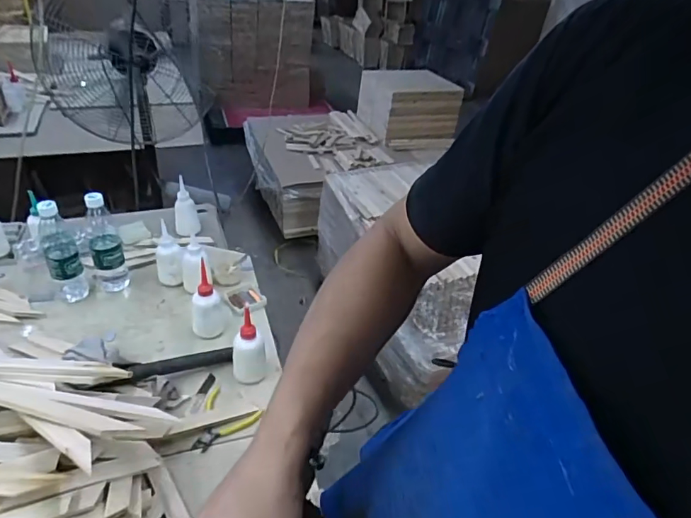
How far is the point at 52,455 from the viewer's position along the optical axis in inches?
23.42

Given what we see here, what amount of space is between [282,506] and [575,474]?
0.22 metres

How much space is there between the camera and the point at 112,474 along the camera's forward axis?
0.64 meters

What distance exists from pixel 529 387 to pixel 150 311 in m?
0.92

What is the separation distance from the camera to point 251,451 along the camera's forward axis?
37.5 cm

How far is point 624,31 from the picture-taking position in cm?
26.7

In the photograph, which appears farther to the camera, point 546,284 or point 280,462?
point 280,462

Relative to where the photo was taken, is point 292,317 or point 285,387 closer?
point 285,387

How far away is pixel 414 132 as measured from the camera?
2451mm

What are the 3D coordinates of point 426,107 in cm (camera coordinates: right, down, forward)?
(41.2, -76.8, 243.8)

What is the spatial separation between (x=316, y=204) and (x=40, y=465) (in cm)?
178.8

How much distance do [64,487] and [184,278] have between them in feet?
1.73

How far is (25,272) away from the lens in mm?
1100

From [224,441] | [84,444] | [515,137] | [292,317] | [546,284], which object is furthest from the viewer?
[292,317]

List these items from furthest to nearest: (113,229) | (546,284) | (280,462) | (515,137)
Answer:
(113,229) > (280,462) > (515,137) > (546,284)

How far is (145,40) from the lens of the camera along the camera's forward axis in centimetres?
139.5

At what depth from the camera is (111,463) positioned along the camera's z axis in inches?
25.68

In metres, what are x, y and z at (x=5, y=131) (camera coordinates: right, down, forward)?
(-1.292, -0.485, 1.821)

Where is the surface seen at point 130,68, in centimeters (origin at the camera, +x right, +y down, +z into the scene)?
(-66.2, -58.8, 147.7)

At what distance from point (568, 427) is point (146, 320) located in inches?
36.32

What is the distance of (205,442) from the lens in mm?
780

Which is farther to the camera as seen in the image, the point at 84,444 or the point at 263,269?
the point at 263,269

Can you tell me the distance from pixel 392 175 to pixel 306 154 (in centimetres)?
56.8
